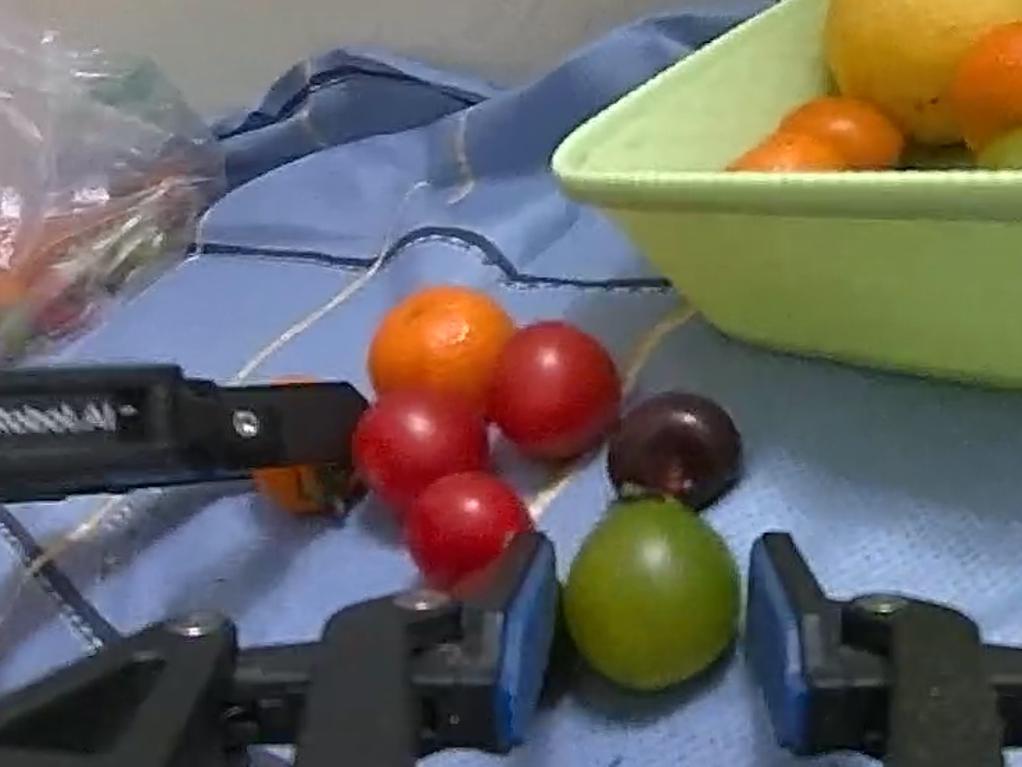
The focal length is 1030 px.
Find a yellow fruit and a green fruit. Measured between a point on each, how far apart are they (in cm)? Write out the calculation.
Yellow fruit: at (904, 14), depth ≈ 25.3 cm
Green fruit: at (651, 597), depth ≈ 15.5 cm
Gap across the image ≈ 13.8 cm
Depth gap = 25.3 - 15.5 = 9.8 cm
Straight-line distance = √(gap across the image² + depth gap²) = √(13.8² + 9.8²) = 16.9 cm
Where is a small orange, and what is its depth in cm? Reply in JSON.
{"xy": [1019, 71], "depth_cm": 22.1}
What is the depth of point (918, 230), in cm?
16.2
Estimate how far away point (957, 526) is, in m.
0.170
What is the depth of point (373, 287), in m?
0.342
